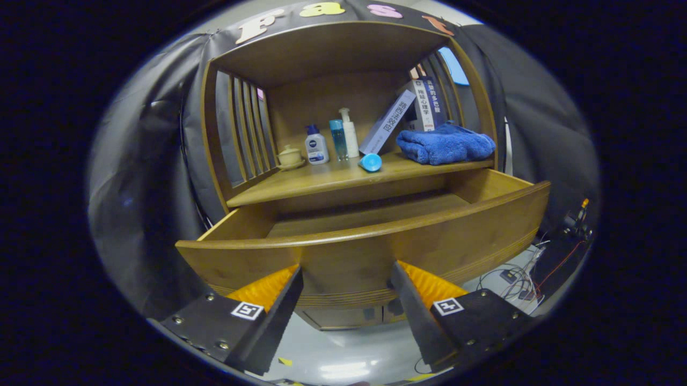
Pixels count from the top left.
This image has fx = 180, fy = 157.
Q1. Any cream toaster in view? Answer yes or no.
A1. No.

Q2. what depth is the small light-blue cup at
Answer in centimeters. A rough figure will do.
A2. 28

